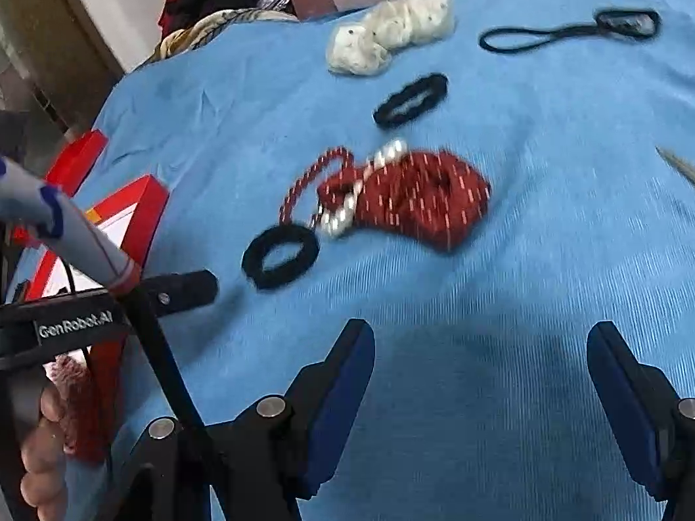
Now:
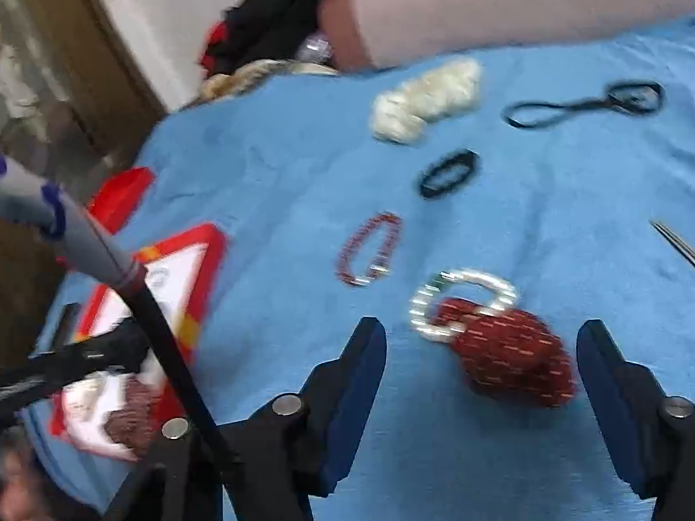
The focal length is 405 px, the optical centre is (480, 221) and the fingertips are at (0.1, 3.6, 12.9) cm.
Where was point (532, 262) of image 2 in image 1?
[515, 195]
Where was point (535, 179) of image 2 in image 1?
[515, 104]
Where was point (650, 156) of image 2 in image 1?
[650, 81]
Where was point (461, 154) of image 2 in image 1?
[428, 80]
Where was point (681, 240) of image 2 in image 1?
out of view
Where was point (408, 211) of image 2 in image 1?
[365, 144]
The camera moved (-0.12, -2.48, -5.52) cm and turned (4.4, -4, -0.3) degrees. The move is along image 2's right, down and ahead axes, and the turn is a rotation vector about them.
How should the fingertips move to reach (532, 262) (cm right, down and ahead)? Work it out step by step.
Same point in image 1: (515, 195)
Lens distortion: small
With the camera's turn undone = (515, 195) rotated by (-4.4, 4, 0.3) degrees = (544, 226)
Parallax in y = 226 - 262 = -36 px
Pixels from centre = 226 - 221 = 5 px
Depth = (focal length * move down - pixels from centre * move ahead) / parallax = (405 * (-2.48) - 5 * (-5.52)) / (-36) = (-1004.4 - (-27.6)) / (-36) = -976.8 / (-36) = 27.1 cm
Right of the camera = (x - centre x) * depth / focal length = (532 - 480) * 27.1 / 405 = 3.5 cm
Down from the camera = (y - centre y) * depth / focal length = (262 - 221) * 27.1 / 405 = 2.7 cm
Offset = (right, down, depth) - fingertips = (3.5, 2.7, 27.1) - (0.1, 3.6, 12.9) = (3.4, -0.9, 14.2) cm
Between the fingers? no
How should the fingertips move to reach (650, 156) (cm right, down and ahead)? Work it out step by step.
Same point in image 1: (650, 81)
Lens distortion: too large to triangulate
Depth by eye ~ 30.2 cm
Right of the camera ~ 13.7 cm
Down from the camera ~ -5.2 cm
Offset = (right, down, depth) - fingertips = (13.7, -5.2, 30.2) - (0.1, 3.6, 12.9) = (13.6, -8.8, 17.3) cm
Between the fingers? no
